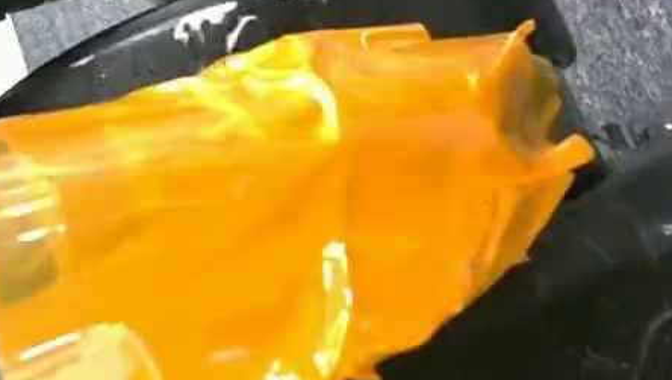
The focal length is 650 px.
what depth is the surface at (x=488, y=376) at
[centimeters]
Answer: About 8.3 cm.
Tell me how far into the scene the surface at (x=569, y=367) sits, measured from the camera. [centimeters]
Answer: About 8.6 cm.
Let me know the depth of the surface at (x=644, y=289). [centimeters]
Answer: About 9.2 cm.
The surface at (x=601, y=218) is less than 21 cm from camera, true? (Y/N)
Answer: Y.
